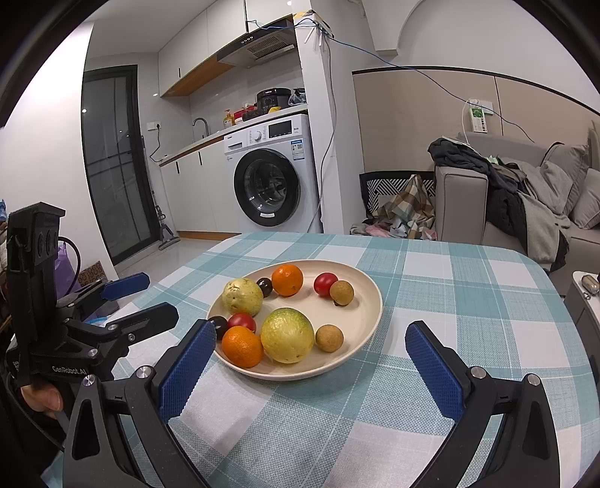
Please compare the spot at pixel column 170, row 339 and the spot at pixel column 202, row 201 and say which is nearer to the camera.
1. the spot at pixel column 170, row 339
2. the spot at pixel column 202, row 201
1.
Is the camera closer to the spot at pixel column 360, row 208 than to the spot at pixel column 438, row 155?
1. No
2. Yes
1.
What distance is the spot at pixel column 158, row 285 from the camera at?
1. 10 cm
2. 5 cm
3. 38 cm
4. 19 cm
3.
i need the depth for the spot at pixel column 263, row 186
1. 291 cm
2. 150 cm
2.
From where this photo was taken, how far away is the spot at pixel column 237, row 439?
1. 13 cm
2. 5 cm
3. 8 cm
1.
